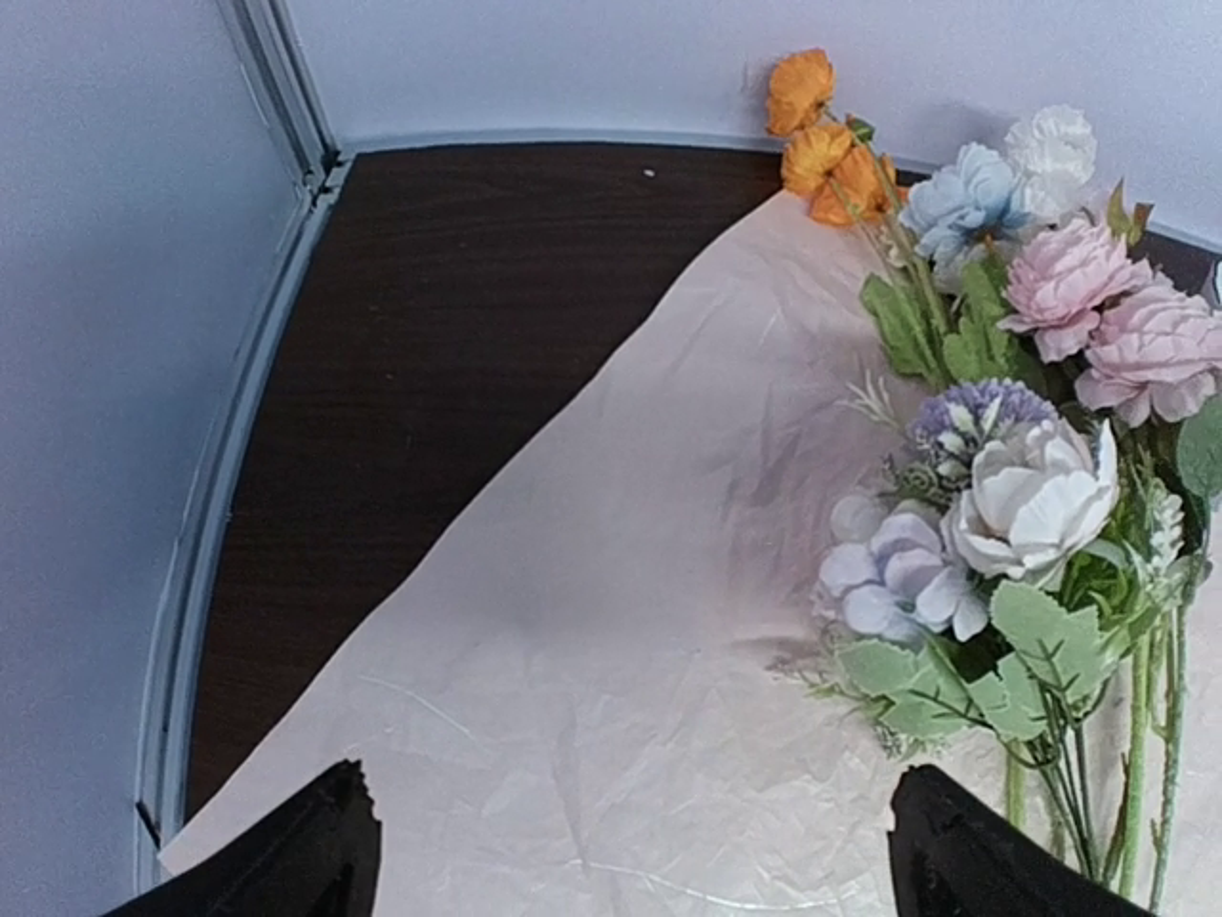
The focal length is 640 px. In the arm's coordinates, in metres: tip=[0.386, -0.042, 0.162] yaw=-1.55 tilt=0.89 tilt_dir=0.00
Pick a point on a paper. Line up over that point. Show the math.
Paper: at (569, 717)
Where the gripper would land: (623, 791)
Error right in the picture ≈ -0.020 m
Error up in the picture ≈ 0.028 m
Picture right, in the arm's axes = (cos(yaw), sin(yaw)) = (cos(-1.55), sin(-1.55)) = (0.021, -1.000)
Picture up, in the arm's axes = (-sin(yaw), cos(yaw)) = (1.000, 0.021)
Move = error right × picture right + error up × picture up = -0.020 × (0.021, -1.000) + 0.028 × (1.000, 0.021) = (0.028, 0.021) m
Goal = tip + move = (0.386, -0.042) + (0.028, 0.021) = (0.414, -0.021) m
Length of the move = √(0.028² + 0.021²) = 0.035 m
Lined up before moving (within 0.02 m)? 0.035 ≥ 0.02, so no
